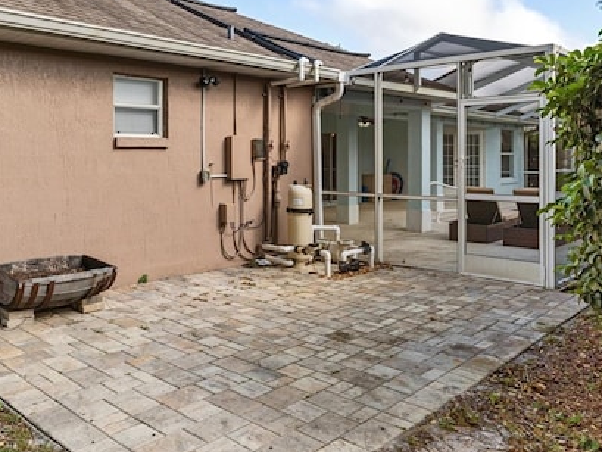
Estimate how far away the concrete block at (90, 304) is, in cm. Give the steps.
Edge pixels: (73, 309), (104, 300)
Physical size ≈ 31.1 cm
Size in pixels = √((104 - 73)² + (309 - 300)²) = 32 px
Focal length ≈ 540 px
Depth = focal length · physical size / size in pixels = 540 · 31.1 / 32 = 524.8 cm
